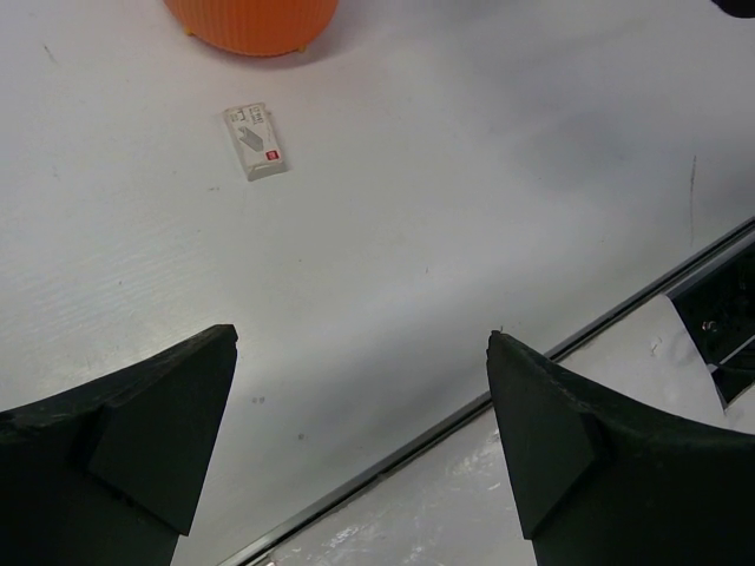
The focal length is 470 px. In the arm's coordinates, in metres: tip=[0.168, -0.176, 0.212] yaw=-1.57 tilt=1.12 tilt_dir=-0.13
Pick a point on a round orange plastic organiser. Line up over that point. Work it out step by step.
Round orange plastic organiser: pixel (263, 28)
Spot straight below the gripper: (295, 367)
Offset right in the picture: about -0.040 m
Offset up in the picture: about 0.232 m
Picture right, in the arm's axes = (cos(yaw), sin(yaw)) = (cos(-1.57), sin(-1.57)) = (0.001, -1.000)
Picture up, in the arm's axes = (-sin(yaw), cos(yaw)) = (1.000, 0.001)
Move = offset right * picture right + offset up * picture up = -0.040 * (0.001, -1.000) + 0.232 * (1.000, 0.001) = (0.232, 0.040) m
Target = tip + move = (0.168, -0.176) + (0.232, 0.040) = (0.400, -0.136) m
Length of the move = sqrt(0.232^2 + 0.040^2) = 0.235 m
Lined up to begin with (within 0.02 m)? 0.235 >= 0.02, so no
